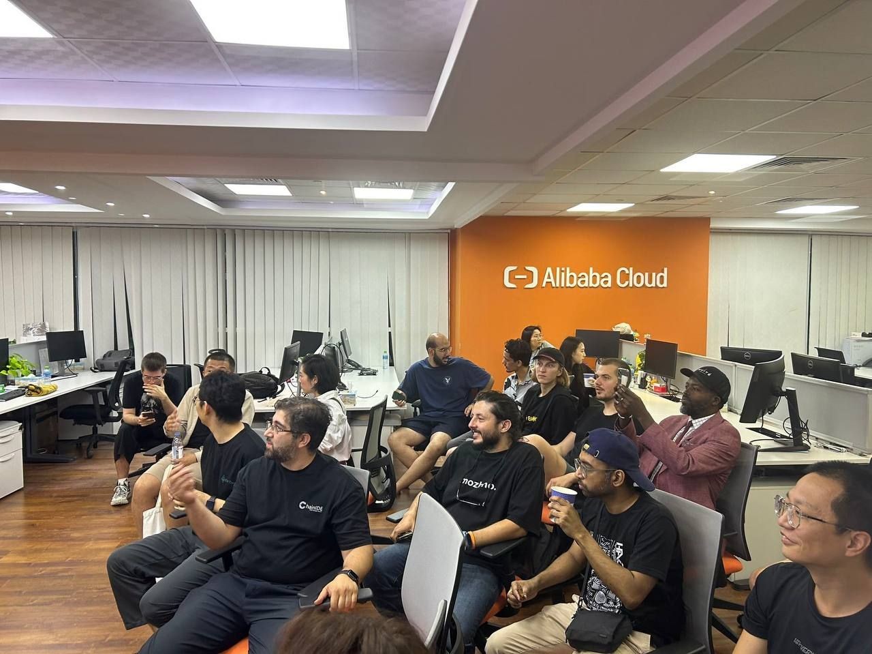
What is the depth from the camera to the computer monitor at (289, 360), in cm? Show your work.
Opposite edges: (293, 342), (286, 381)
Actual size parallel to the image plane ~ 40.6 cm
Apparent size = sqrt((293 - 286)**2 + (381 - 342)**2) = 40 px
Focal length ~ 550 px
Depth = focal length * actual size / apparent size = 550 * 40.6 / 40 = 558.2 cm
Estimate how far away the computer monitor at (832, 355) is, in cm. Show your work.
Opposite edges: (815, 349), (844, 358)
Actual size parallel to the image plane ~ 38.0 cm
Apparent size = sqrt((844 - 815)**2 + (358 - 349)**2) = 30 px
Depth = focal length * actual size / apparent size = 550 * 38.0 / 30 = 696.7 cm
